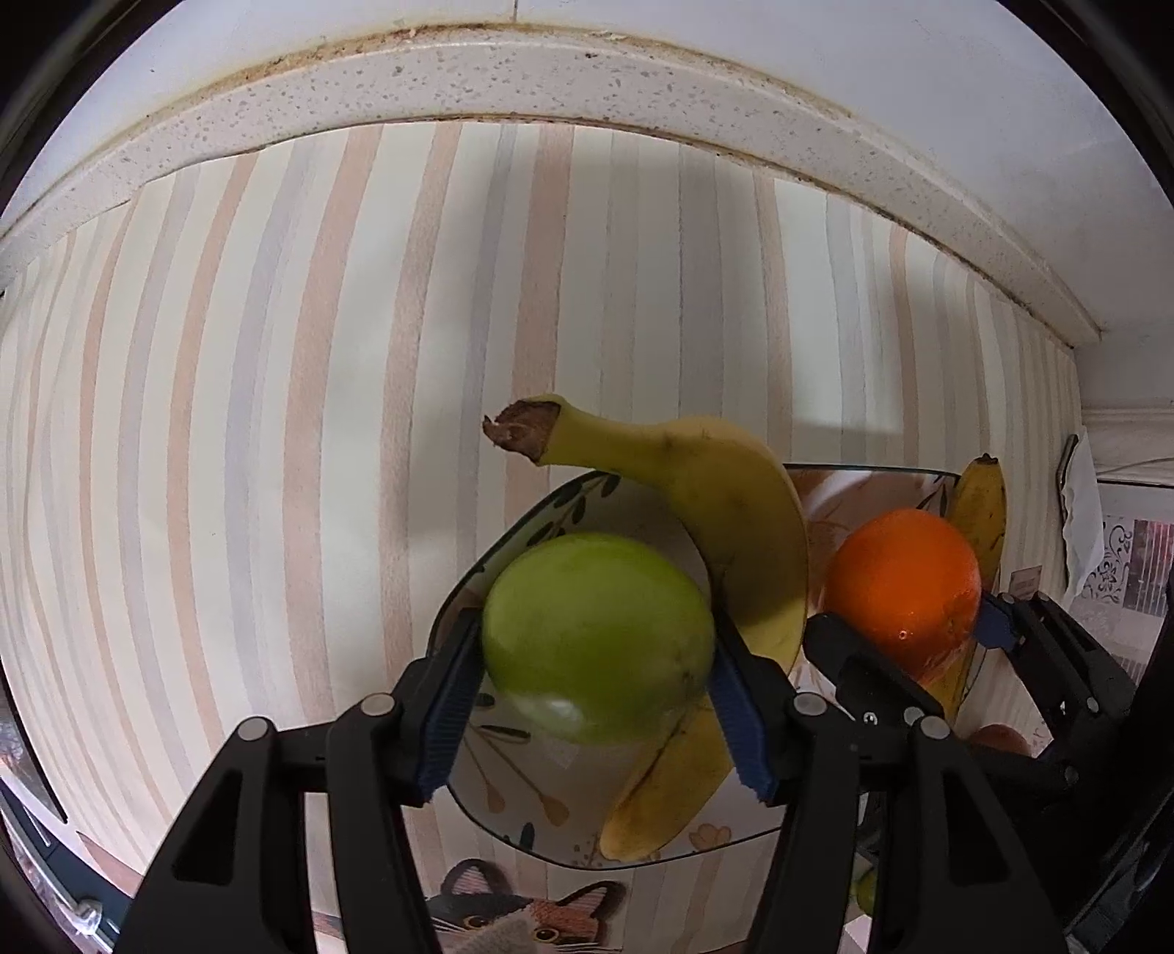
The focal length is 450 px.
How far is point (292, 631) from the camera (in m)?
0.134
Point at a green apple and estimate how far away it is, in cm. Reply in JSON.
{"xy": [599, 639], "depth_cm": 7.9}
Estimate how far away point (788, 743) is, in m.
0.067
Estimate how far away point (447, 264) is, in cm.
13.7
